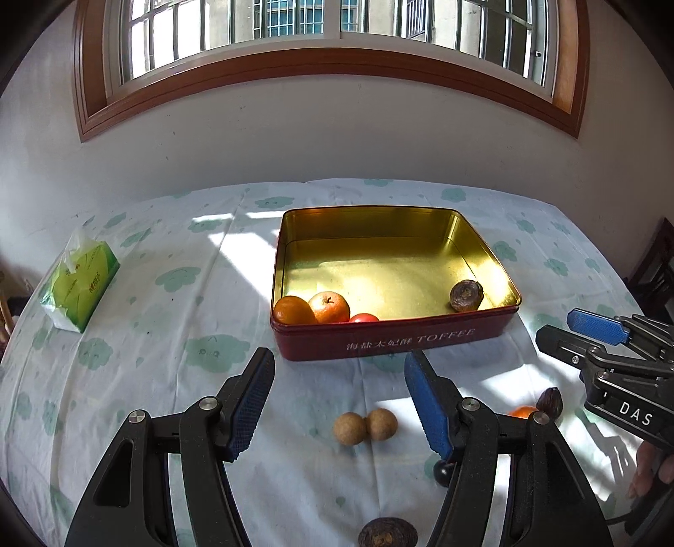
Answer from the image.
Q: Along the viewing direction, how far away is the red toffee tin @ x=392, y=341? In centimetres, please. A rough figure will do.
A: about 21 centimetres
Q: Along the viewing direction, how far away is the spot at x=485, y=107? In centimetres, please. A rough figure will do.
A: about 46 centimetres
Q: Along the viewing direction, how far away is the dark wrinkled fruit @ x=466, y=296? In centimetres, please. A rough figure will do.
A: about 25 centimetres
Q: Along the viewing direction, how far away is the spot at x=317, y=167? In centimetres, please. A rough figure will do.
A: about 58 centimetres
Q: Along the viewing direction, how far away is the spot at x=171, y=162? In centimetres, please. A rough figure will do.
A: about 52 centimetres
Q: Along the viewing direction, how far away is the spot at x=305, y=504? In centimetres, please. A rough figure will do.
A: about 13 centimetres
